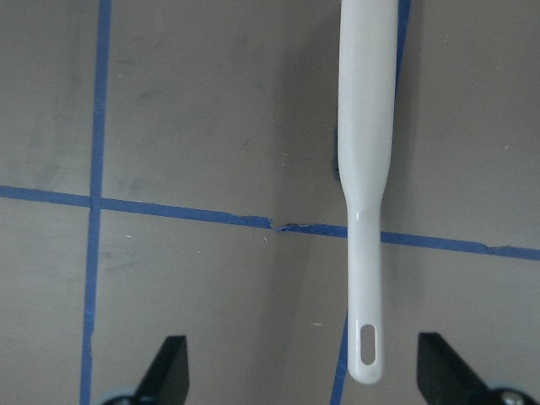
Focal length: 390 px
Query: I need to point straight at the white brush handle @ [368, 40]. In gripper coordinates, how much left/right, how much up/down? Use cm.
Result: It's 5.3 cm right and 15.8 cm up.
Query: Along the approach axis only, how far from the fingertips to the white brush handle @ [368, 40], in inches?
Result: Around 4.6 in forward.
